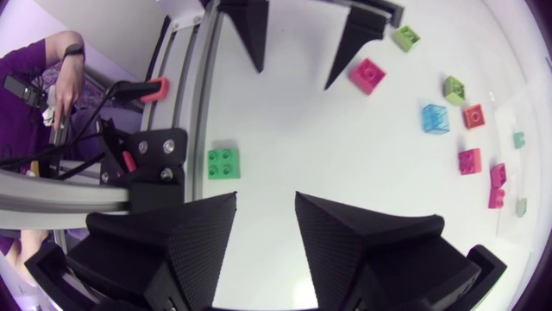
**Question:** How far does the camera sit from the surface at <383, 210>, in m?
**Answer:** The camera is 0.183 meters from the surface at <383, 210>.

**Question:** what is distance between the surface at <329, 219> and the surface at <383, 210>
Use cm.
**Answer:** The distance is about 15.4 centimeters.

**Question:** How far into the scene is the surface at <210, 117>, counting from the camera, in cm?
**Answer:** 23.8 centimeters from the camera.

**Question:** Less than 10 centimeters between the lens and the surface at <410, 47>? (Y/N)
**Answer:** N

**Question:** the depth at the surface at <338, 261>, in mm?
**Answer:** 65 millimeters from the camera.

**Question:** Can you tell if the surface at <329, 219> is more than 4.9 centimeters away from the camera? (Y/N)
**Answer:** Y

